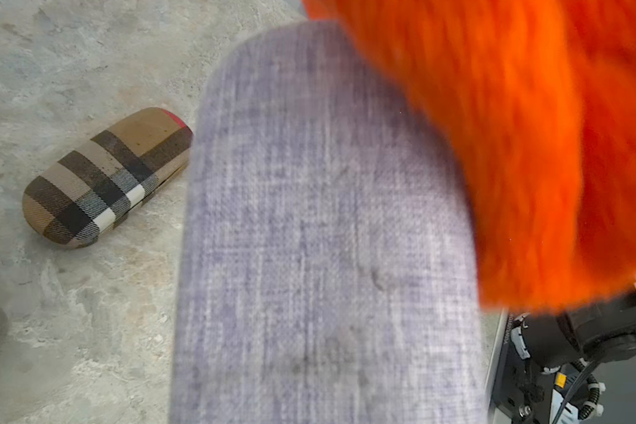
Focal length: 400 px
What is the true length of the plaid case, not its size in pixels, in cm?

15.2 cm

Along the viewing direction, how far away is the plaid case, in cm?

31.3 cm

